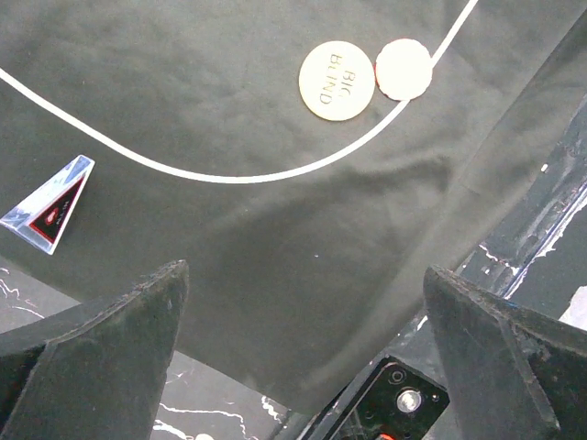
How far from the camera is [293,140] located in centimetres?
27.2

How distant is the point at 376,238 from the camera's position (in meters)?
0.29

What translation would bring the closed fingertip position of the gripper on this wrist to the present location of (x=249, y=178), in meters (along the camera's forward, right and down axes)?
(0.126, -0.034, -0.048)

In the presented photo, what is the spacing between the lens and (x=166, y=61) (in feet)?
0.84

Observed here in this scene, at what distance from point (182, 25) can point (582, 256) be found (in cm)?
34.2

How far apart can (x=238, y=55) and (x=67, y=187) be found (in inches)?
5.27

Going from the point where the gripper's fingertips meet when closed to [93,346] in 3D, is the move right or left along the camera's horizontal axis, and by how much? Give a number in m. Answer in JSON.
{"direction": "left", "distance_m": 0.048}

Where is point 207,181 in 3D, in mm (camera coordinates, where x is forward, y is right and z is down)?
(274, -58, -26)

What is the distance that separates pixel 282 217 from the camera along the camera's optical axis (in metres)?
0.28

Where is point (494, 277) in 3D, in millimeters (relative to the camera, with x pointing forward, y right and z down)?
(306, 160, 45)

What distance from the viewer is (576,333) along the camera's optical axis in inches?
3.17

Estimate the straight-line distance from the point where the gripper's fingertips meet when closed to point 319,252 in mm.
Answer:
141

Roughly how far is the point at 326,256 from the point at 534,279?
0.559ft

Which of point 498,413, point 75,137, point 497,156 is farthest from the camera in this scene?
point 497,156

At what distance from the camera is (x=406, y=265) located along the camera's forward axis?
0.30m

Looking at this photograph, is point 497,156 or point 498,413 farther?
point 497,156

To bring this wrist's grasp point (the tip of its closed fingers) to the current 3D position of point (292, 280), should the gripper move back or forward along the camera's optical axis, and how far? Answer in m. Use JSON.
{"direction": "forward", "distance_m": 0.143}

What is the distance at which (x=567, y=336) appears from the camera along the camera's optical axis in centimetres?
7.7

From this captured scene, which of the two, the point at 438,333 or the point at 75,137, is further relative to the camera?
the point at 75,137

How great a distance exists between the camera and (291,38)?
0.26 m

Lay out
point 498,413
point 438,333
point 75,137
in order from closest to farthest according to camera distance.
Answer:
point 498,413 → point 438,333 → point 75,137

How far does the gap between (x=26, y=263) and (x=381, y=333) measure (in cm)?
26.0

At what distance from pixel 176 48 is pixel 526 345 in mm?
254

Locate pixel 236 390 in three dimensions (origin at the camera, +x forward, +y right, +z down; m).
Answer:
(0.308, -0.044, 0.132)

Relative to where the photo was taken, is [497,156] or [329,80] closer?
[329,80]

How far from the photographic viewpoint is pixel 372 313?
0.994 ft

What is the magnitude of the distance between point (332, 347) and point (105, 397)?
23.3cm
